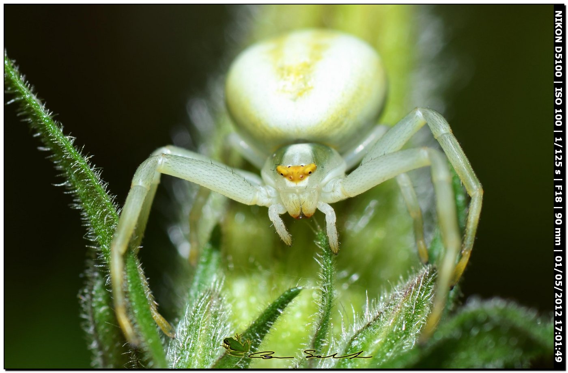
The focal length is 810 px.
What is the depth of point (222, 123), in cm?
4.0
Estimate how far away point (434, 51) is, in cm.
4.3
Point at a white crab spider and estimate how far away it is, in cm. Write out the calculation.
Location: (312, 149)
Endpoints: (142, 163), (457, 143)
Size in pixels = √((457 - 142)² + (163 - 143)²) = 316 px
True size ≈ 1.3 cm
Distance = focal length · true size / size in pixels = 810 · 1.3 / 316 = 3.3 cm
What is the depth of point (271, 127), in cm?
3.4
